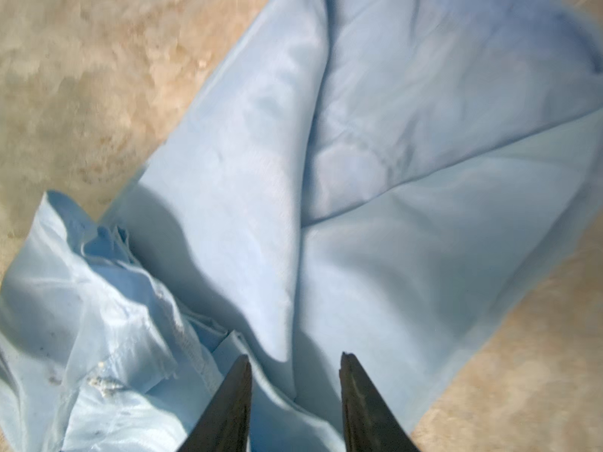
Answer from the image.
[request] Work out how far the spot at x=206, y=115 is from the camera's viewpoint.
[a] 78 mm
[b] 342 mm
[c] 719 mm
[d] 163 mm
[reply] [d]
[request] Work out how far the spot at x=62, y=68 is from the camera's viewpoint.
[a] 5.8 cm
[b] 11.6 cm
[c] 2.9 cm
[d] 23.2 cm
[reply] [d]
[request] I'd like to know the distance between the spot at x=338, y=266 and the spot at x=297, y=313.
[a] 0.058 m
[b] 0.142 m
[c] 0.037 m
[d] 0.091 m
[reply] [c]
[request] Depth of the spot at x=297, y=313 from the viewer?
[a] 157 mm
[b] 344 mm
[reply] [a]
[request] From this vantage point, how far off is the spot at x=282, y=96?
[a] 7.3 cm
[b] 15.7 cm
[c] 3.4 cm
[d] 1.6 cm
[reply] [b]
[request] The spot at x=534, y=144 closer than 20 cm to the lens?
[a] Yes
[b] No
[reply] [a]
